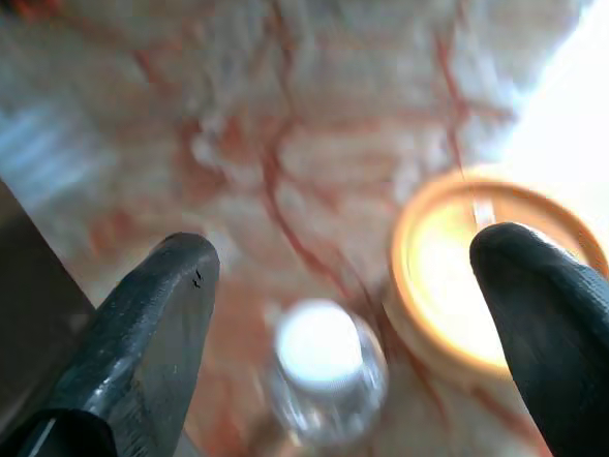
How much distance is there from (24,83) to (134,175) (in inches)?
7.11

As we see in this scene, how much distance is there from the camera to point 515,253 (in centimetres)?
8.4

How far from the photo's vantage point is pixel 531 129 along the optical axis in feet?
1.099

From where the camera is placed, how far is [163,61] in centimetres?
40.8

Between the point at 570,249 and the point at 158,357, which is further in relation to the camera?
the point at 570,249

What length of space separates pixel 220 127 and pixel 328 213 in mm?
127

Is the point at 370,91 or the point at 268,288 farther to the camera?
the point at 370,91

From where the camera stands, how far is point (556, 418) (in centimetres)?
7.1

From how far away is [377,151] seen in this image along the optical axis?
1.103 ft

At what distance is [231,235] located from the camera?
12.23 inches

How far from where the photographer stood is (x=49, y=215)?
13.24 inches

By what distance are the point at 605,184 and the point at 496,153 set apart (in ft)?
0.265

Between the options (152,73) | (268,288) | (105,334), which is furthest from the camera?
(152,73)

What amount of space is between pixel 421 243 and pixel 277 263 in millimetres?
105

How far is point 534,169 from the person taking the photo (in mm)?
316

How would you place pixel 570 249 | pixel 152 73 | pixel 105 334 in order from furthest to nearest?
pixel 152 73 > pixel 570 249 > pixel 105 334

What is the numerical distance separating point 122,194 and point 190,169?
0.188 feet

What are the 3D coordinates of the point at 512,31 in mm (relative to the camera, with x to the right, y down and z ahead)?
(200, -190, 395)

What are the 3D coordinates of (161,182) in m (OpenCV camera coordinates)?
(-0.115, -0.037, 0.340)

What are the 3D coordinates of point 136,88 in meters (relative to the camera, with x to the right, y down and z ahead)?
(-0.157, -0.131, 0.394)

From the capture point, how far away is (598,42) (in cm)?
38.0

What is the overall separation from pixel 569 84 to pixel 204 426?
1.297ft

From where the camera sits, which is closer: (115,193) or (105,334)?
(105,334)
